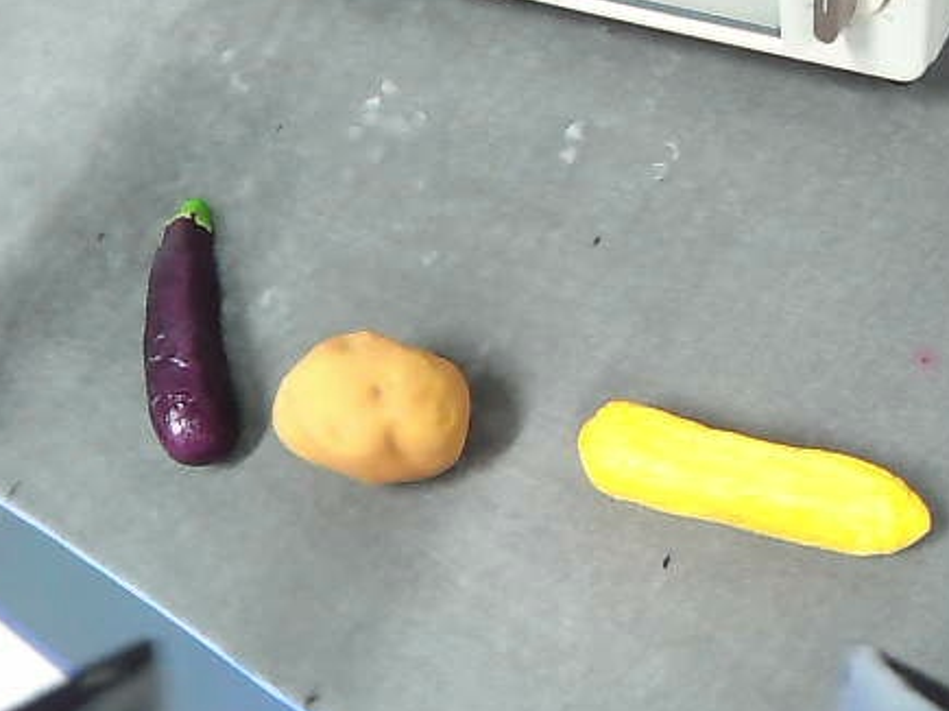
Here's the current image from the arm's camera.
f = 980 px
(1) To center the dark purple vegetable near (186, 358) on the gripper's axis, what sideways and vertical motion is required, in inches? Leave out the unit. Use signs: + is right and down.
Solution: -6.0, 1.8
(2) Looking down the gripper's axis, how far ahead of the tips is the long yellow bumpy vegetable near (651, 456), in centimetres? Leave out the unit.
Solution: 24.0
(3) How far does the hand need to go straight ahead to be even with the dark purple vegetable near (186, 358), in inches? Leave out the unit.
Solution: 13.5
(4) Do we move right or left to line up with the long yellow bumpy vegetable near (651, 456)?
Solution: right
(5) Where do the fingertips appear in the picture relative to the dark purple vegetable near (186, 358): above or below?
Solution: below
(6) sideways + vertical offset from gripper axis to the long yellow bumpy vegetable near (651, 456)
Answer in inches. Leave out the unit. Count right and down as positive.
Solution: 2.2, 2.3
